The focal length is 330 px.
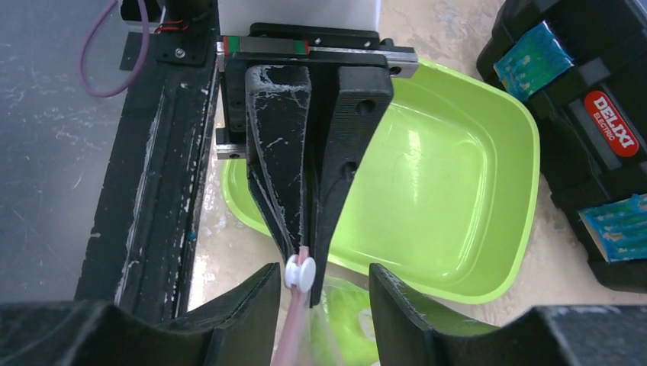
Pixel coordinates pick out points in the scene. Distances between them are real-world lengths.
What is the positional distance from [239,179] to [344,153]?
0.279 meters

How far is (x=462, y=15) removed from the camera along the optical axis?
1.844 ft

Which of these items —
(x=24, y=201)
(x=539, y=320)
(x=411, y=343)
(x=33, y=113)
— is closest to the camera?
(x=539, y=320)

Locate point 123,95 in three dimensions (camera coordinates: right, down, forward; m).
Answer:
(-0.288, -0.128, 0.458)

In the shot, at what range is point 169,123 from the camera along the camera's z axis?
1.498 feet

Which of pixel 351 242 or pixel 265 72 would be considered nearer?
pixel 265 72

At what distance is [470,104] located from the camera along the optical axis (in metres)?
0.458

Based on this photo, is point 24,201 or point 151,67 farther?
point 151,67

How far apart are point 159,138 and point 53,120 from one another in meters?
0.142

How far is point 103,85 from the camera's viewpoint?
46.1cm

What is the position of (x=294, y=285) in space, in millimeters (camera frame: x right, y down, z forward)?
(-17, 47, 160)

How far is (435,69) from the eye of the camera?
0.430 meters

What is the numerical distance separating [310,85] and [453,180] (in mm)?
404

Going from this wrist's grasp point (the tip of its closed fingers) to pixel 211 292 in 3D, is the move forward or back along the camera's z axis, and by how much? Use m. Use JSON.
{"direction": "forward", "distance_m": 0.260}

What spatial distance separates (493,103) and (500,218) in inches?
6.01

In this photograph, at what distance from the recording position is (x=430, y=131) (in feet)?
1.612

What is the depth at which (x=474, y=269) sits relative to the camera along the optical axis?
0.420m

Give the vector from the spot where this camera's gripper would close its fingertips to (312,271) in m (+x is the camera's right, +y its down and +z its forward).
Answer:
(-0.006, 0.005, 0.014)

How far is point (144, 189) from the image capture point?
1.401ft

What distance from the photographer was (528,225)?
380 millimetres

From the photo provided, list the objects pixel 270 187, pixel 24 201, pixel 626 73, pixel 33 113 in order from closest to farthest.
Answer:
1. pixel 270 187
2. pixel 626 73
3. pixel 24 201
4. pixel 33 113

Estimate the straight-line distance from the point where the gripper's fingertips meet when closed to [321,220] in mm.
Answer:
22

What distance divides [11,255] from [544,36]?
2.219ft

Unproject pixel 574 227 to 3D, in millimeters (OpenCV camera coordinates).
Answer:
(345, 57, 462)

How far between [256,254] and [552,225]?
415 millimetres

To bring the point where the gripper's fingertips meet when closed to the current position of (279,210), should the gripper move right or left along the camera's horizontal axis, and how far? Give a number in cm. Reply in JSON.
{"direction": "left", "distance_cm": 2.0}

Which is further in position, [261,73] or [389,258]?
[389,258]
